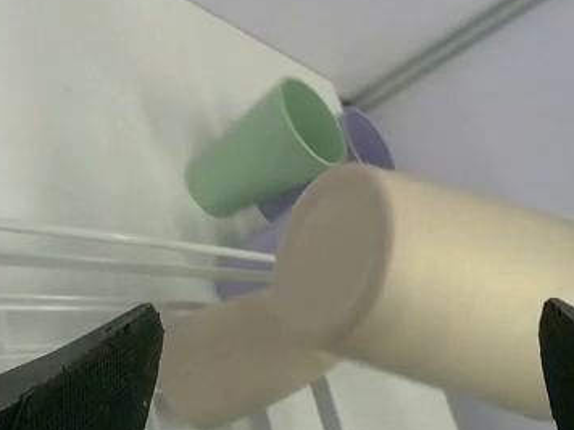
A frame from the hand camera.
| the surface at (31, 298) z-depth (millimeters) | 409 |
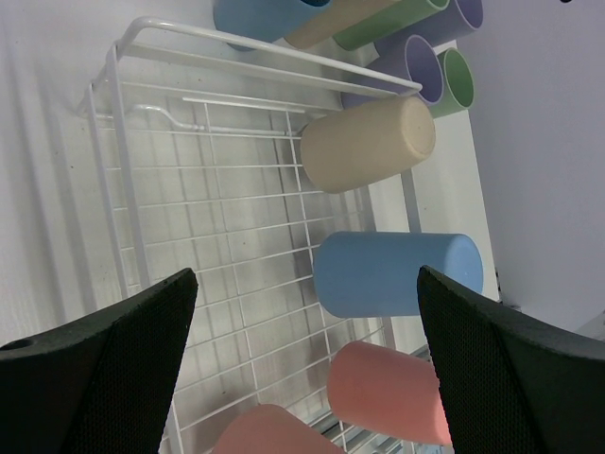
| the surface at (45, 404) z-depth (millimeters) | 65 |
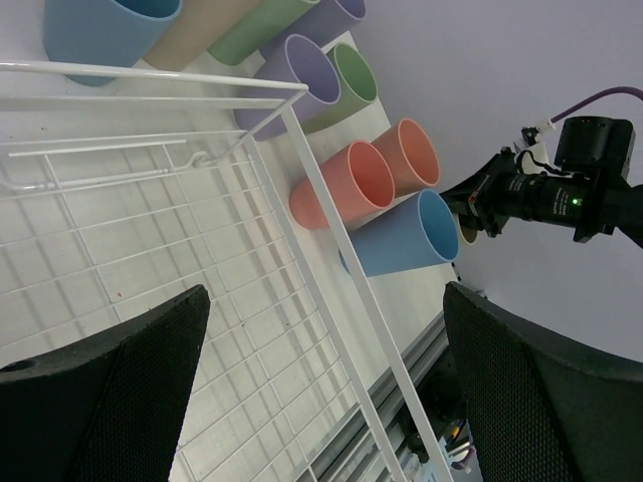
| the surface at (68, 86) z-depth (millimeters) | 317 |
